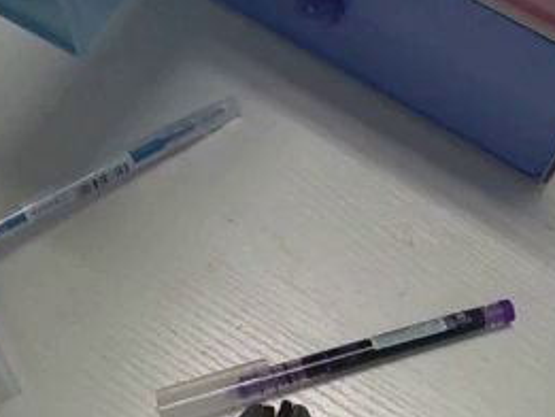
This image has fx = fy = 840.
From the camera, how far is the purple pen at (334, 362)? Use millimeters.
308 millimeters
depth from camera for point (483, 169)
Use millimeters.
355 millimeters
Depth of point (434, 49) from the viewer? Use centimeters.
33.0 centimeters
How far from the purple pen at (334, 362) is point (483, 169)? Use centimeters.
11.0 centimeters
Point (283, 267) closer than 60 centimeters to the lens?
Yes
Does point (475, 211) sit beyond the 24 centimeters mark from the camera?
Yes
